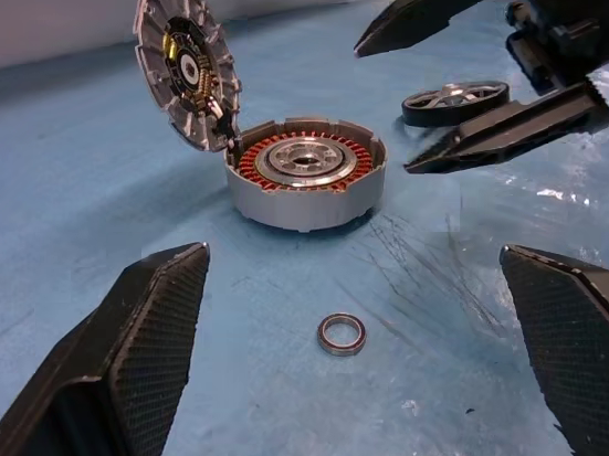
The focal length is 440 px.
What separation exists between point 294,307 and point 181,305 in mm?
109

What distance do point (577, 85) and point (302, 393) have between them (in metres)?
0.167

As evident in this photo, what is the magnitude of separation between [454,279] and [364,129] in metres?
0.112

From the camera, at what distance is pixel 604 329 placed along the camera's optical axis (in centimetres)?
6.9

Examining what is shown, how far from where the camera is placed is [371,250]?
0.724ft

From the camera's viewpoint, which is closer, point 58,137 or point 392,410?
point 392,410

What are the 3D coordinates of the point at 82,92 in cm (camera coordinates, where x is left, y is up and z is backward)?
(23.4, 14.3, -46.0)

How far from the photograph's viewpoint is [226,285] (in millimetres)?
208

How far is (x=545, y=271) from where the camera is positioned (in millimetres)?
83

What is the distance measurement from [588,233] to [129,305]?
231 mm

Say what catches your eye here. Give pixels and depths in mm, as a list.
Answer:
- spoked rotor (453, 102): 339 mm

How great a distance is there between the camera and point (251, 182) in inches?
8.68

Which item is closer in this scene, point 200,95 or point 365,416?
point 365,416

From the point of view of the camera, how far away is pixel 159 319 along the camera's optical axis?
76 mm

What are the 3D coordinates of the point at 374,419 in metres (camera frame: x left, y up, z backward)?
(-0.023, -0.065, -0.148)

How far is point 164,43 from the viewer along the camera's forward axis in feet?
0.697

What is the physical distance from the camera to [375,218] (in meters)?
0.243
